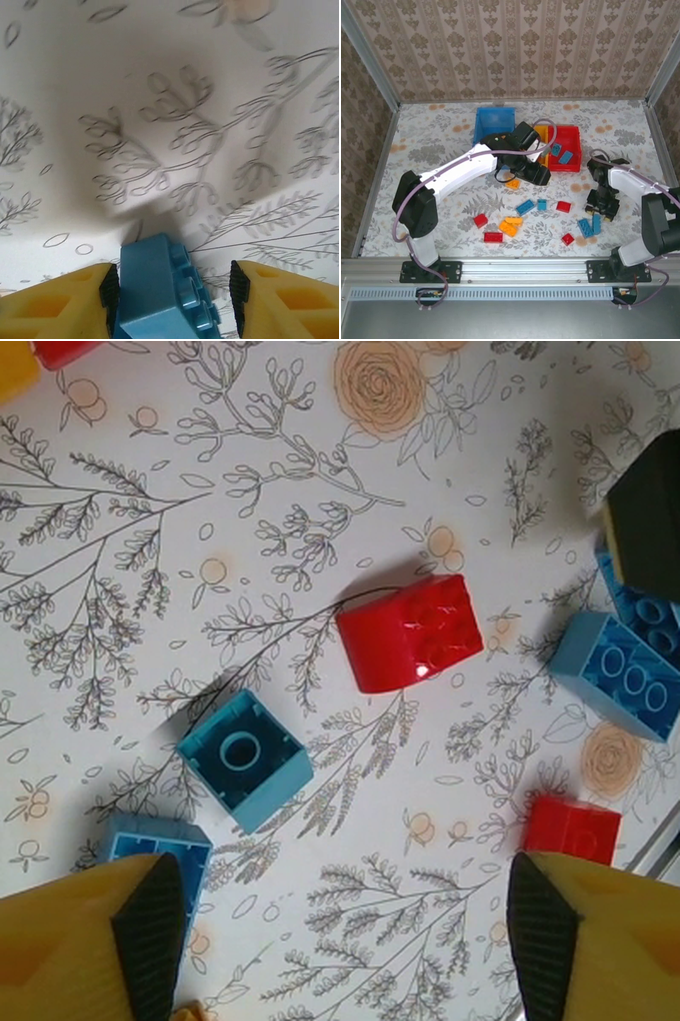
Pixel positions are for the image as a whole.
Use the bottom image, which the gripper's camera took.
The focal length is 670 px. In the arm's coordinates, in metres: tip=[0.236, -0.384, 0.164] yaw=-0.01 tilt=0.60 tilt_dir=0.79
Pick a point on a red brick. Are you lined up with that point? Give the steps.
Red brick: at (409, 633)
Where the gripper would land, going straight down: (159, 732)
Offset right in the image ~ 0.088 m
Offset up in the image ~ 0.032 m
Image right, in the arm's axes = (cos(yaw), sin(yaw)) = (cos(-0.01), sin(-0.01)) = (1.000, -0.010)
Image up, in the arm's axes = (-sin(yaw), cos(yaw)) = (0.010, 1.000)
Move = offset right * image right + offset up * image up = 0.088 * (1.000, -0.010) + 0.032 * (0.010, 1.000) = (0.088, 0.031) m
Target = tip + move = (0.236, -0.384) + (0.088, 0.031) = (0.324, -0.353) m
Length of the move = sqrt(0.088**2 + 0.031**2) = 0.093 m
Lined up (within 0.02 m)? 0.093 >= 0.02, so no
